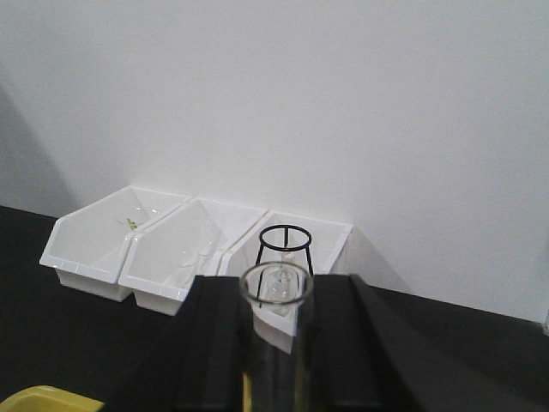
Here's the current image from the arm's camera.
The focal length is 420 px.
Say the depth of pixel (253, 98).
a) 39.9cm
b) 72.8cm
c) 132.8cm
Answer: b) 72.8cm
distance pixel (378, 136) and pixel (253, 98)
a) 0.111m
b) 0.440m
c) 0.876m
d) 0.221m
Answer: d) 0.221m
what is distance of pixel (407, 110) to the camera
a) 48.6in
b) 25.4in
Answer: b) 25.4in
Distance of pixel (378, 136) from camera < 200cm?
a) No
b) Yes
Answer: b) Yes
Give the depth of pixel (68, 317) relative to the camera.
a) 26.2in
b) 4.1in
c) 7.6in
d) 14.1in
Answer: a) 26.2in
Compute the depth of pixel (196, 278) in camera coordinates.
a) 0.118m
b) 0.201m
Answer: a) 0.118m
